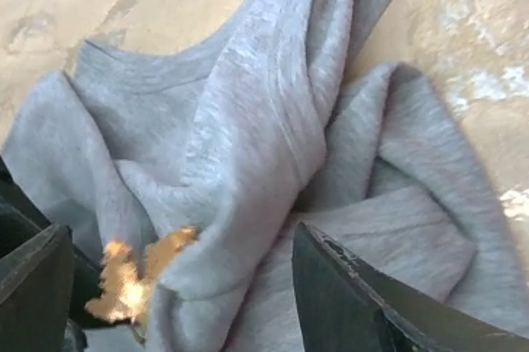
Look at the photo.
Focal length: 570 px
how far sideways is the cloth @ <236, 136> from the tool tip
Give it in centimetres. right: 2 cm
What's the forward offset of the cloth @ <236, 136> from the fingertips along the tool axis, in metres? 0.05 m
